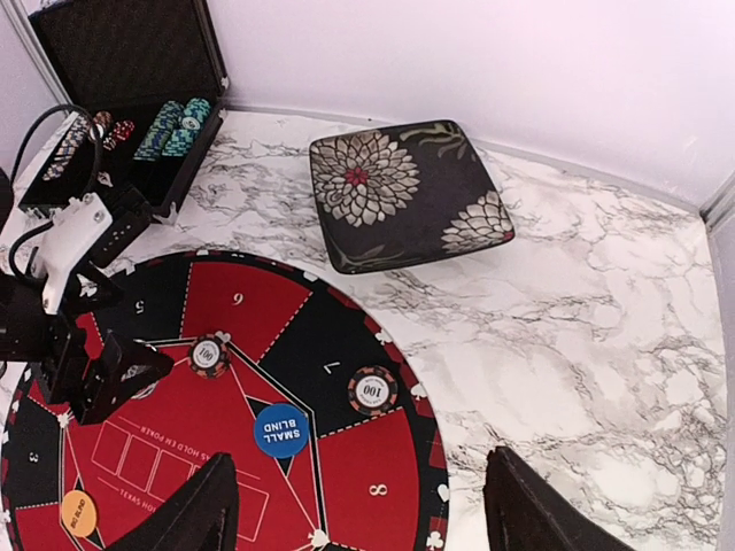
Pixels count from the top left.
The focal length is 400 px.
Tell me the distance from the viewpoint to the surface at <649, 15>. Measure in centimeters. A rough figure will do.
The surface at <649, 15> lies at roughly 27 centimeters from the camera.

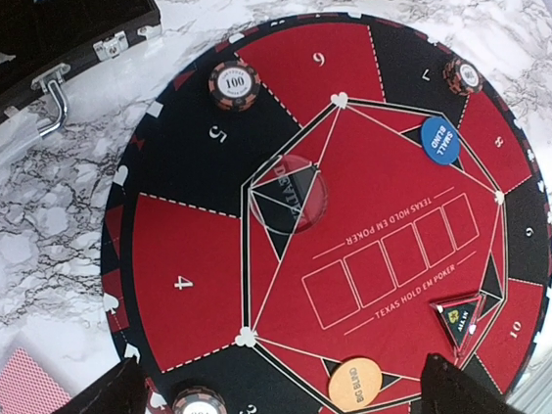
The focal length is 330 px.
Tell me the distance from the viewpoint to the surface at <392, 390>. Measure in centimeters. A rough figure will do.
The surface at <392, 390> lies at roughly 25 centimeters from the camera.

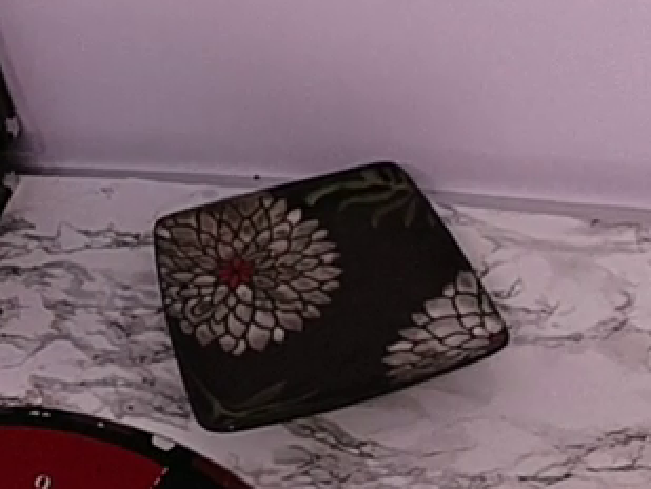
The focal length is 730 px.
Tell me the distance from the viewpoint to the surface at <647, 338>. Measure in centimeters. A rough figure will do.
The surface at <647, 338> lies at roughly 44 centimeters from the camera.

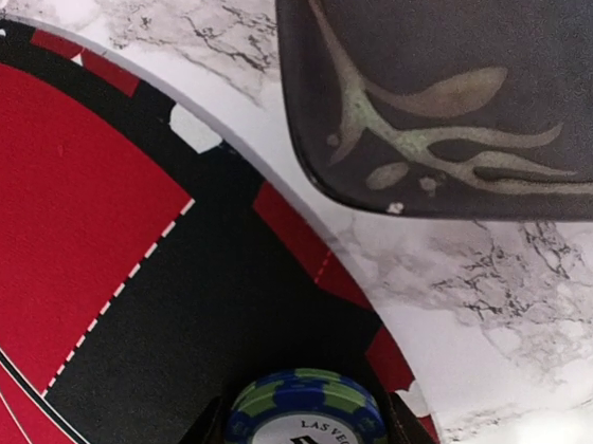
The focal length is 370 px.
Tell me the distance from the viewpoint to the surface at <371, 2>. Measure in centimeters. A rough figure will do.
The surface at <371, 2> lies at roughly 7 centimeters from the camera.

